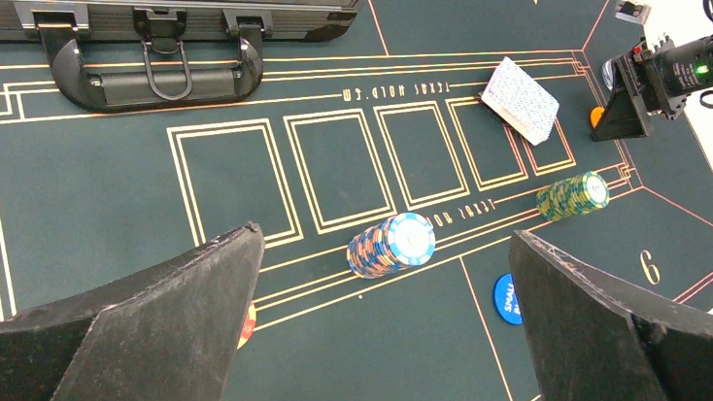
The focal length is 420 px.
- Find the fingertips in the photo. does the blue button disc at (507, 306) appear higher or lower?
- In the photo, the blue button disc at (507, 306) appears lower than the fingertips.
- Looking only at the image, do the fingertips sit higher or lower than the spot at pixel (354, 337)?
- In the image, the fingertips appear higher than the spot at pixel (354, 337).
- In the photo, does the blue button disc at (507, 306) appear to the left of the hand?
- no
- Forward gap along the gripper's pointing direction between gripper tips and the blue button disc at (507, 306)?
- 9 cm from the fingertips.
